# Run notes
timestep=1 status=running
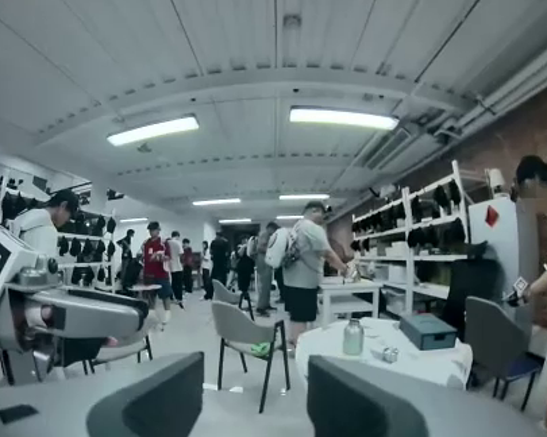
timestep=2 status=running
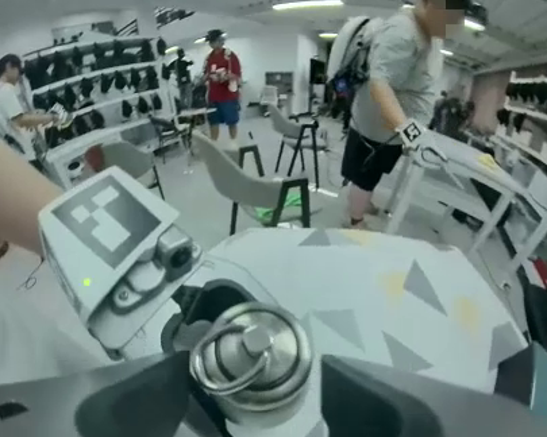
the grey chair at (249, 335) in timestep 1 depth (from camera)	1.08 m
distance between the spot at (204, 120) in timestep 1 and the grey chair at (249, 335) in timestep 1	2.62 m
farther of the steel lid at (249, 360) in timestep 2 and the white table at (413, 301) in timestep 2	The white table
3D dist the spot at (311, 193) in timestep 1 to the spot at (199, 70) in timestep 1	3.49 m
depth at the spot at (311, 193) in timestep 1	4.77 m
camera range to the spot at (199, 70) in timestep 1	1.81 m
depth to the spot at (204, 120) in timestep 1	2.56 m
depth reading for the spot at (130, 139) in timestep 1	2.08 m
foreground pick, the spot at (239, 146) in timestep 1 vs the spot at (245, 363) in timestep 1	The spot at (245, 363) in timestep 1
